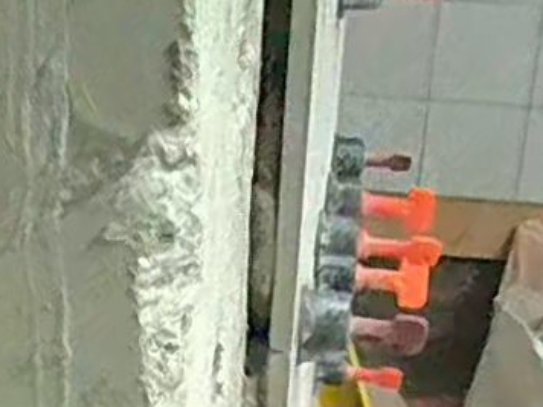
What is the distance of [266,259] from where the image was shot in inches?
13.55

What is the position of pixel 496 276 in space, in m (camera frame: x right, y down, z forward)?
(0.340, 0.111, 1.463)

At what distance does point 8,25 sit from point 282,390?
20.5 centimetres

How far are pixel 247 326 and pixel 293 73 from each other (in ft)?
0.311

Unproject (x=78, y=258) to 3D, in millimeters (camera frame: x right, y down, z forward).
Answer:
(-44, 12, 217)

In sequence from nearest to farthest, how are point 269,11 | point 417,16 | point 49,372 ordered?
point 49,372 < point 269,11 < point 417,16

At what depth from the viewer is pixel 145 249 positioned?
21.5cm

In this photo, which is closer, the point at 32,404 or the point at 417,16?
the point at 32,404

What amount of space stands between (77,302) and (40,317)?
0.010 meters

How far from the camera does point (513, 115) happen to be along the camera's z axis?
4.986 ft

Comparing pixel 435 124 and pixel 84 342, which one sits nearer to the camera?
pixel 84 342

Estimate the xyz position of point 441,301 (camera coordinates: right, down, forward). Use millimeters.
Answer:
(263, 151, 1495)

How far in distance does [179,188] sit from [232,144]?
0.116 meters

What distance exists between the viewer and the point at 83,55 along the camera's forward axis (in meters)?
0.202

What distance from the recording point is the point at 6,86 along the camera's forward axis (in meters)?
0.206

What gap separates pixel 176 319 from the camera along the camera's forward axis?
0.227 meters

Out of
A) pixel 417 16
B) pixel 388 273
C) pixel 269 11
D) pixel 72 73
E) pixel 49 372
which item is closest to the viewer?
pixel 72 73

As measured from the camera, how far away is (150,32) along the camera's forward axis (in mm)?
198

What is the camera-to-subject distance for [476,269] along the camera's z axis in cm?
151.3

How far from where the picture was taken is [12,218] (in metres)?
0.216

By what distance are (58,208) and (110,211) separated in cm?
1.2

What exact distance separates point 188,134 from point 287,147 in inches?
4.80
